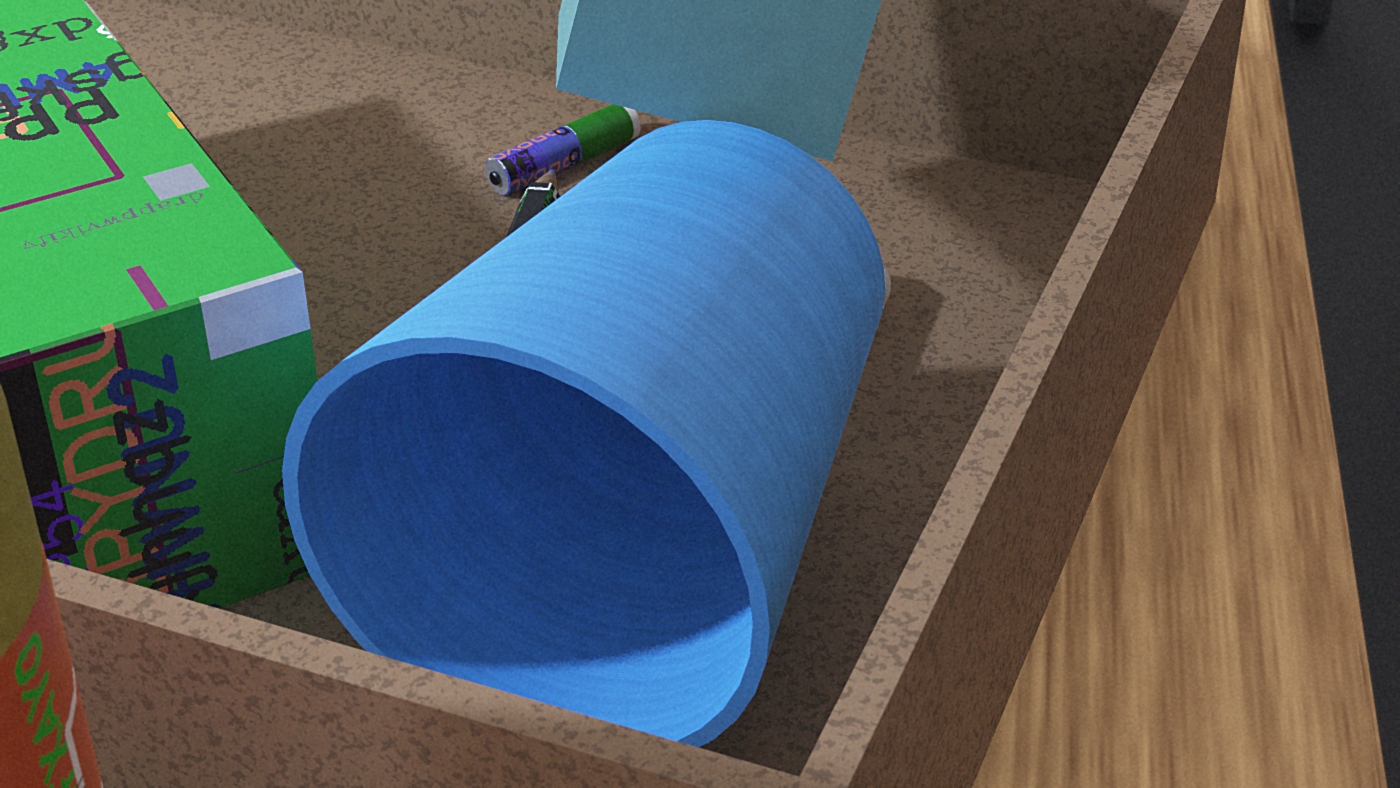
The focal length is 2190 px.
Going straight from the cup seen at (560, 490) to the surface at (1081, 47) covers 19.1 centimeters.
Along the camera's viewing axis, the battery seen at (562, 148) is 55.9 centimeters out.
distance from the surface at (116, 158) to the battery seen at (562, 148) is roughly 15.1 centimeters
The surface at (951, 69) sits 55.7 centimeters from the camera.
Along the camera's viewing axis, the surface at (1148, 289) is 47.3 centimeters out.
The surface at (791, 594) sits deeper in the scene than the surface at (673, 443), by 9.1 centimeters.
Going straight from the surface at (791, 594) to the surface at (1148, 289) covers 10.8 centimeters.
